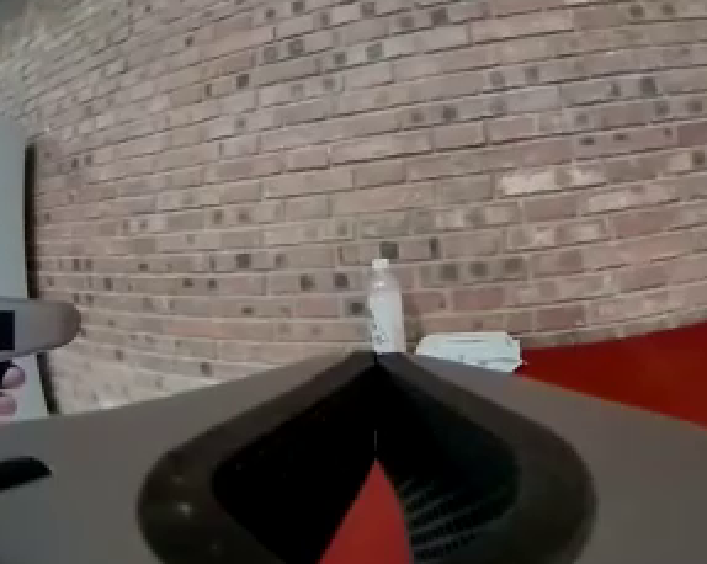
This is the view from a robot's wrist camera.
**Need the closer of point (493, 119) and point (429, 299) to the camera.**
point (493, 119)

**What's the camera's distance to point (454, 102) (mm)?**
~719 millimetres

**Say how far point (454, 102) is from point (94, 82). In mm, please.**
~1224 millimetres

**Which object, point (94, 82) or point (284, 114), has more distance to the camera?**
point (94, 82)

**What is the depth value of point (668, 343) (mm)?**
~592 millimetres

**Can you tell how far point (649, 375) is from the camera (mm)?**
~509 millimetres

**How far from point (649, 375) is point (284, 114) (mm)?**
~924 millimetres

